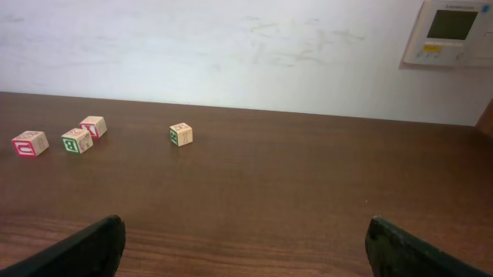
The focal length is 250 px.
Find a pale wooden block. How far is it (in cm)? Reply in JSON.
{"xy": [180, 130], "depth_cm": 45.3}
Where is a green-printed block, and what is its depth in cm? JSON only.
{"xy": [71, 145], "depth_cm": 41.6}
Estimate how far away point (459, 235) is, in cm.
31.9
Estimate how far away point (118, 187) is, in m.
0.358
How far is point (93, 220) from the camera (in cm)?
30.3
